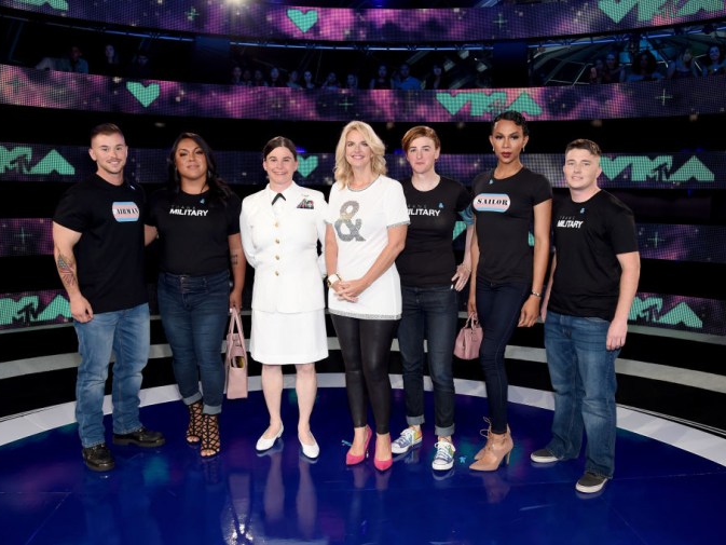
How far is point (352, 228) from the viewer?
301 centimetres

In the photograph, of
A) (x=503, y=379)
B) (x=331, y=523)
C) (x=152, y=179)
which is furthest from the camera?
(x=152, y=179)

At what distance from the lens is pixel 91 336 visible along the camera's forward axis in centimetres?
318

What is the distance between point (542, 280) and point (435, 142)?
0.91 metres

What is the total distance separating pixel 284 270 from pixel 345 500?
120 cm

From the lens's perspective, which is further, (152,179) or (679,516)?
(152,179)

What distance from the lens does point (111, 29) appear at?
28.8 ft

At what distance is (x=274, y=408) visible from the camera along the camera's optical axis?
355 cm

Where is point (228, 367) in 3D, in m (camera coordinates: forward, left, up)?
(3.54, 0.80, -0.56)

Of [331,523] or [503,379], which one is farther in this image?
[503,379]

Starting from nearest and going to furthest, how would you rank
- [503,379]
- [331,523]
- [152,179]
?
[331,523]
[503,379]
[152,179]

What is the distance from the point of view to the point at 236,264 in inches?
138

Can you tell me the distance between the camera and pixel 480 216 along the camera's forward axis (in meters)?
3.14

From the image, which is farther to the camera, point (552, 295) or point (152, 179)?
point (152, 179)

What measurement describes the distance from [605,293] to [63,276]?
2.67 metres

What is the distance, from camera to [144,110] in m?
8.80

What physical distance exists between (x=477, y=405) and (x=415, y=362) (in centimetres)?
117

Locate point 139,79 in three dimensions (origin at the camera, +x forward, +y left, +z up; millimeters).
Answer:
(8852, 3305, 2857)

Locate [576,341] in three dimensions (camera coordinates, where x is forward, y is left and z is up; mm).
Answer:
(2954, -1051, -340)

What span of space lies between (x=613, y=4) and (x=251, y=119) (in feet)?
18.2

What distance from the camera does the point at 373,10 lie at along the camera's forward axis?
9.48 meters

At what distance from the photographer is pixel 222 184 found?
3.36 m

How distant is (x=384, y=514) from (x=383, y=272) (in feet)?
3.75
